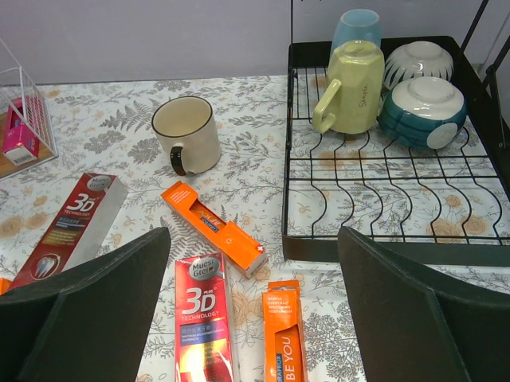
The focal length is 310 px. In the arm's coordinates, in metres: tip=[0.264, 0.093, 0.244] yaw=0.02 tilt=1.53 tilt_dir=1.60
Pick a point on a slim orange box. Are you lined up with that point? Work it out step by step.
Slim orange box: pixel (284, 338)
Going straight down, the gripper lands at: (276, 338)
Offset right in the picture ~ 0.007 m
Offset up in the picture ~ 0.002 m
Picture right, in the arm's axes = (cos(yaw), sin(yaw)) = (cos(0.02), sin(0.02)) = (1.000, 0.020)
Picture up, in the arm's axes = (-sin(yaw), cos(yaw)) = (-0.020, 1.000)
Move = offset right * picture right + offset up * picture up = 0.007 * (1.000, 0.020) + 0.002 * (-0.020, 1.000) = (0.007, 0.002) m
Target = tip + move = (0.264, 0.093) + (0.007, 0.002) = (0.271, 0.095) m
Distance to move = sqrt(0.007**2 + 0.002**2) = 0.007 m
Lined up (within 0.02 m)? 0.007 < 0.02, so yes
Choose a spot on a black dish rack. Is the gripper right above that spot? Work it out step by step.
Black dish rack: pixel (378, 170)
Going straight down, the gripper lands at: (276, 338)
Offset right in the picture ~ 0.154 m
Offset up in the picture ~ 0.230 m
Picture right, in the arm's axes = (cos(yaw), sin(yaw)) = (cos(0.02), sin(0.02)) = (1.000, 0.020)
Picture up, in the arm's axes = (-sin(yaw), cos(yaw)) = (-0.020, 1.000)
Move = offset right * picture right + offset up * picture up = 0.154 * (1.000, 0.020) + 0.230 * (-0.020, 1.000) = (0.149, 0.233) m
Target = tip + move = (0.264, 0.093) + (0.149, 0.233) = (0.413, 0.326) m
Distance to move = sqrt(0.149**2 + 0.233**2) = 0.277 m
Lined up (within 0.02 m)? 0.277 >= 0.02, so no
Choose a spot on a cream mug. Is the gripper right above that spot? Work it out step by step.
Cream mug: pixel (183, 121)
Going straight down, the gripper lands at: (276, 338)
Offset right in the picture ~ -0.129 m
Offset up in the picture ~ 0.302 m
Picture right, in the arm's axes = (cos(yaw), sin(yaw)) = (cos(0.02), sin(0.02)) = (1.000, 0.020)
Picture up, in the arm's axes = (-sin(yaw), cos(yaw)) = (-0.020, 1.000)
Move = offset right * picture right + offset up * picture up = -0.129 * (1.000, 0.020) + 0.302 * (-0.020, 1.000) = (-0.135, 0.299) m
Target = tip + move = (0.264, 0.093) + (-0.135, 0.299) = (0.129, 0.392) m
Distance to move = sqrt((-0.135)**2 + 0.299**2) = 0.328 m
Lined up (within 0.02 m)? 0.328 >= 0.02, so no
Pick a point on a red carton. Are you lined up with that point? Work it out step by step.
Red carton: pixel (72, 242)
Going straight down, the gripper lands at: (276, 338)
Offset right in the picture ~ -0.252 m
Offset up in the picture ~ 0.113 m
Picture right, in the arm's axes = (cos(yaw), sin(yaw)) = (cos(0.02), sin(0.02)) = (1.000, 0.020)
Picture up, in the arm's axes = (-sin(yaw), cos(yaw)) = (-0.020, 1.000)
Move = offset right * picture right + offset up * picture up = -0.252 * (1.000, 0.020) + 0.113 * (-0.020, 1.000) = (-0.254, 0.108) m
Target = tip + move = (0.264, 0.093) + (-0.254, 0.108) = (0.010, 0.201) m
Distance to move = sqrt((-0.254)**2 + 0.108**2) = 0.276 m
Lined up (within 0.02 m)? 0.276 >= 0.02, so no
